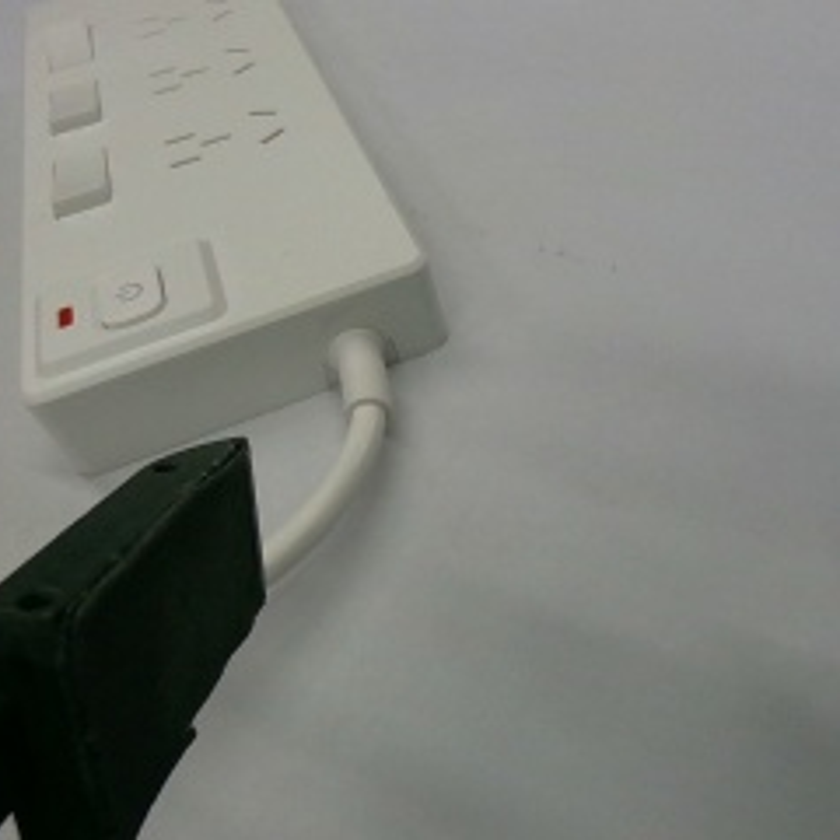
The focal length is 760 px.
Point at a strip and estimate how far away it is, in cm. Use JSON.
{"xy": [201, 194], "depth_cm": 18.6}
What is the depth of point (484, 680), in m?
0.129
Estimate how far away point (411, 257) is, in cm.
16.4
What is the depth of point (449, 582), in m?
0.141
